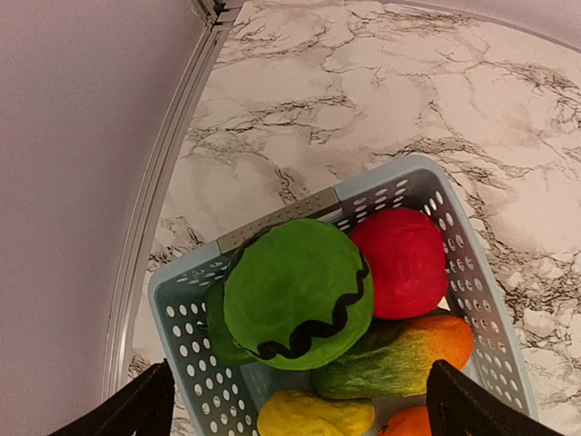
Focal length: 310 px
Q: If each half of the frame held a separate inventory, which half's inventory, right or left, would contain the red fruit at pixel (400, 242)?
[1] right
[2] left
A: [1]
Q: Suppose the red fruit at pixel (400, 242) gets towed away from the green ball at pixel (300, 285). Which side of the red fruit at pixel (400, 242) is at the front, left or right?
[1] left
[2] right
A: [2]
